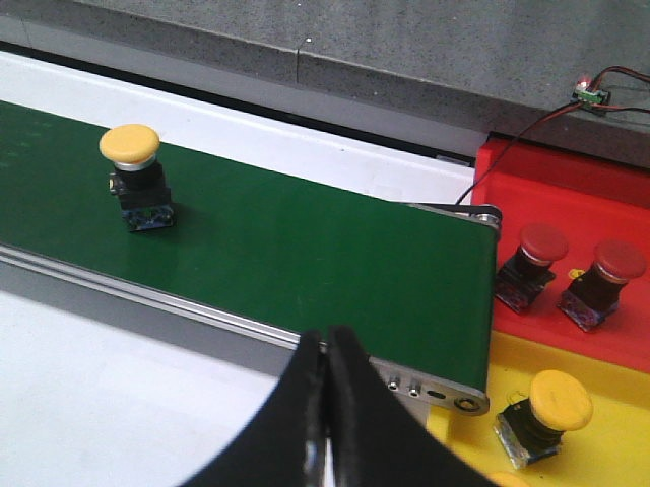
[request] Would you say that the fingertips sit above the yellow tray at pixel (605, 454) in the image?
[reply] yes
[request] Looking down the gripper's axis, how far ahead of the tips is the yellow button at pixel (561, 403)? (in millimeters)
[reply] 150
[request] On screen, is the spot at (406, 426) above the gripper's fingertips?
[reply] no
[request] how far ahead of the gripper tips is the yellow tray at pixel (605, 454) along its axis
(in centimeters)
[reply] 18.3
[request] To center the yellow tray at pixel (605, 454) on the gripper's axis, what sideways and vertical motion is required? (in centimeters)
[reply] 19.7 right; 20.2 down
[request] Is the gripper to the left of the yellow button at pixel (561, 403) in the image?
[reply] yes
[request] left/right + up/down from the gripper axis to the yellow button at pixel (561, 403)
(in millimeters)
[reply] 139 right; 131 down
